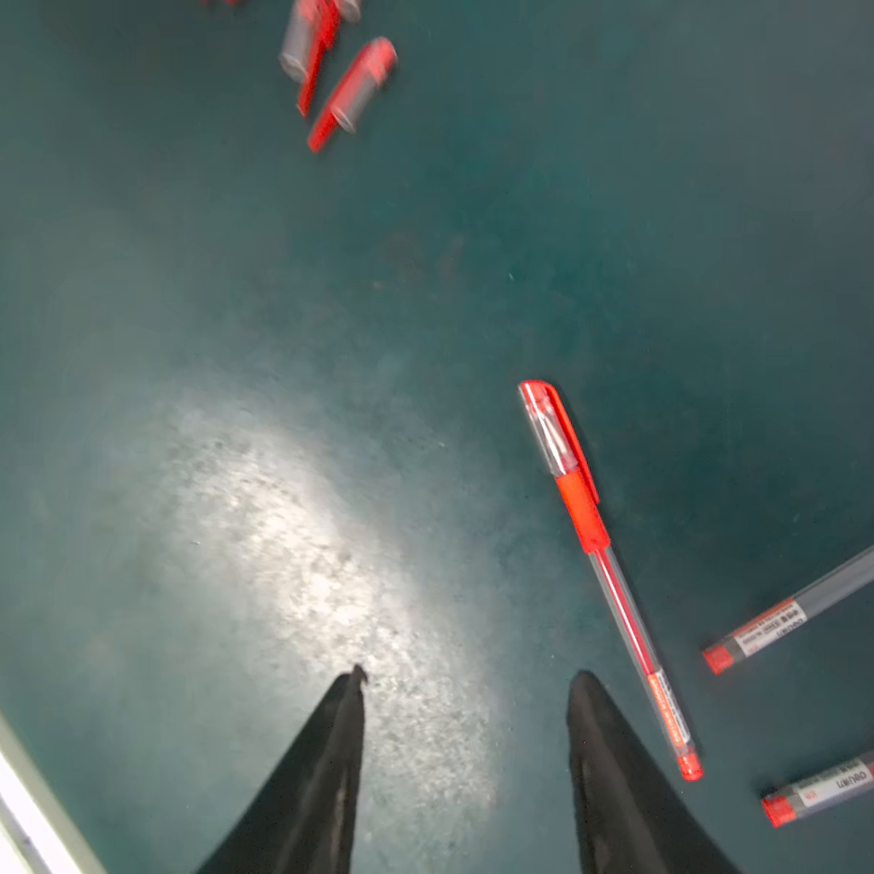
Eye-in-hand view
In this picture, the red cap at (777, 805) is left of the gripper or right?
Right
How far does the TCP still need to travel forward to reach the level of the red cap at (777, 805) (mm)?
About 41 mm
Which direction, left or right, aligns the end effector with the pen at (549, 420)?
Right
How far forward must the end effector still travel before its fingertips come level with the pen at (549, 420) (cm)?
About 11.3 cm
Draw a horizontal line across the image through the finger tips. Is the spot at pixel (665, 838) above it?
No
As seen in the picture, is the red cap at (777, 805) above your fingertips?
No
